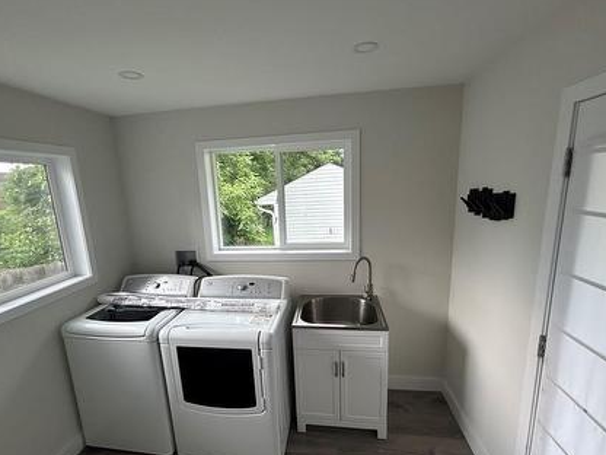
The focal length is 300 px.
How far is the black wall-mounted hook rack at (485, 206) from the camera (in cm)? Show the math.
Opposite edges: (460, 199), (515, 207)
Physical size ≈ 29.7 cm
Size in the image = √((515 - 460)² + (207 - 199)²) = 56 px
Depth = focal length · physical size / size in the image = 300 · 29.7 / 56 = 159.1 cm
